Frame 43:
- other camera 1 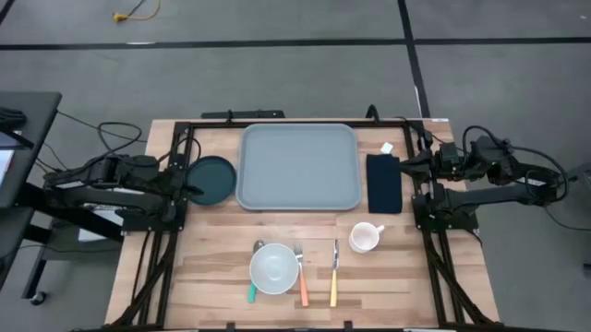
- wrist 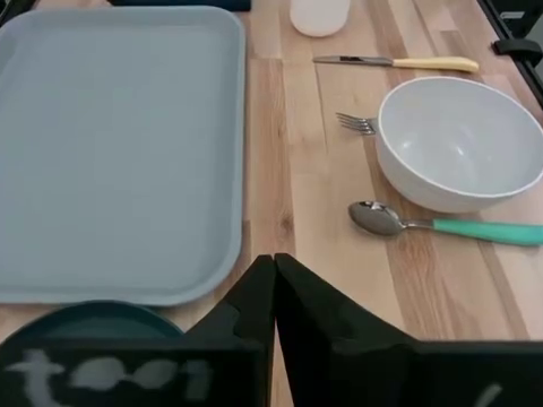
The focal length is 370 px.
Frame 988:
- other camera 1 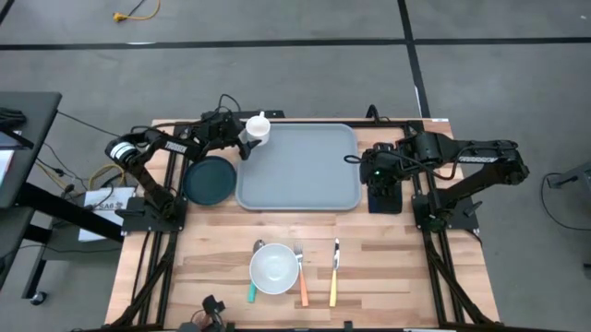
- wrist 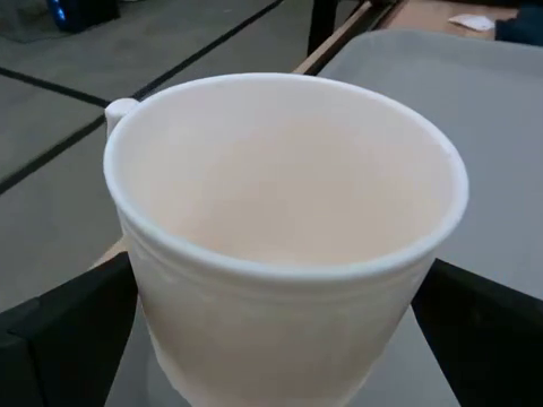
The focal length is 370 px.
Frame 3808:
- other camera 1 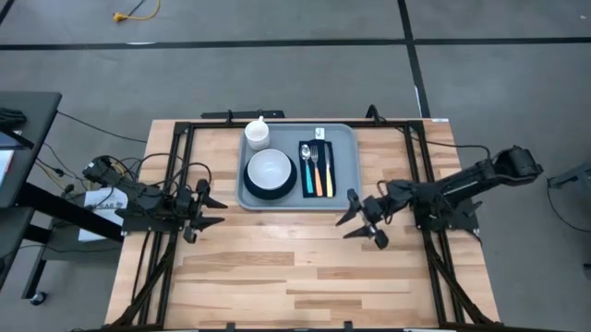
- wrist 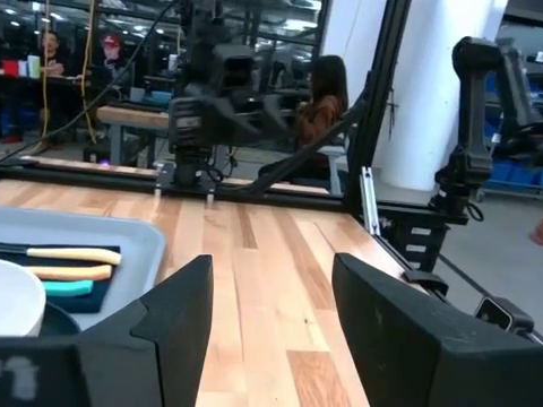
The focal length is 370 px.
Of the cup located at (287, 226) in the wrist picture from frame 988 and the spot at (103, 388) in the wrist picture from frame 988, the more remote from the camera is the cup located at (287, 226) in the wrist picture from frame 988.
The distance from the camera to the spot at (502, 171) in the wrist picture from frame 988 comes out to 26.6 centimetres.
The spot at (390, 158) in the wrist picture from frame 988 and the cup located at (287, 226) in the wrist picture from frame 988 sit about 4.5 centimetres from each other.
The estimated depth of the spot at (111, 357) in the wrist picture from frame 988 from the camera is 8.5 centimetres.
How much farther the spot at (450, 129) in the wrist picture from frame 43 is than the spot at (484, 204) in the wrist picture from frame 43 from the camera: 8.7 centimetres.
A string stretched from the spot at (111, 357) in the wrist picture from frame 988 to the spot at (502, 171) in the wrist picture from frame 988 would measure 27.6 centimetres.
